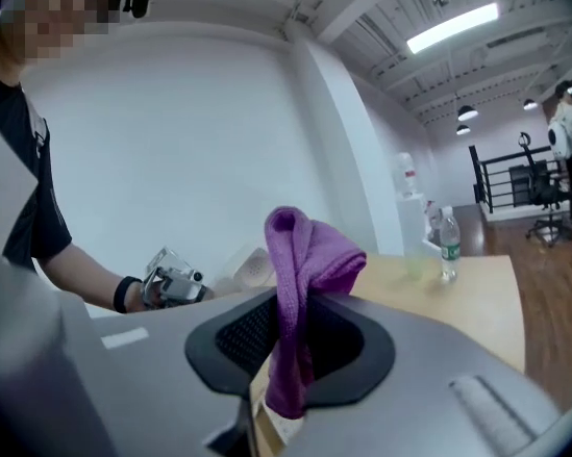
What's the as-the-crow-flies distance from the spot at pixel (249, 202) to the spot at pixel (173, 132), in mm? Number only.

593

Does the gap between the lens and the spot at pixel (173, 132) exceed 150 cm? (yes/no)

no

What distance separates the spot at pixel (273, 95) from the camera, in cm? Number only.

98.9

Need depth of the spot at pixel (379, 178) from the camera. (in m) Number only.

1.176

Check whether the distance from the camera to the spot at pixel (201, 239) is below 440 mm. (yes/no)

no

